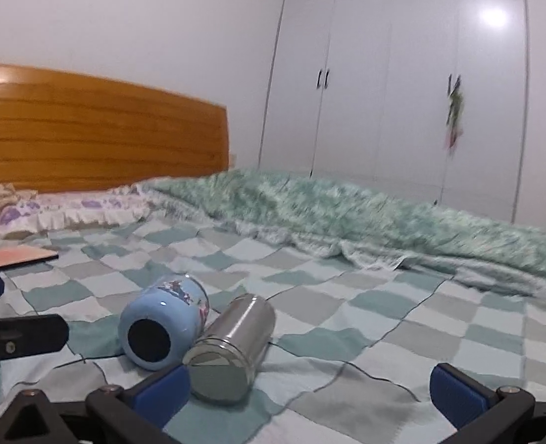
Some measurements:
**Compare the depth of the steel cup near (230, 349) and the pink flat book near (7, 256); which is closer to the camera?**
The steel cup, by the look of it.

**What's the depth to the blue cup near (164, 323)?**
Maybe 33.6 centimetres.

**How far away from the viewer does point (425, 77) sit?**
Approximately 201.4 centimetres.

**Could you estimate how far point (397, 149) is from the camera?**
About 213.7 centimetres.

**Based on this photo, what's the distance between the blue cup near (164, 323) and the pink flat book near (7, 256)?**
Estimated: 60.5 centimetres.

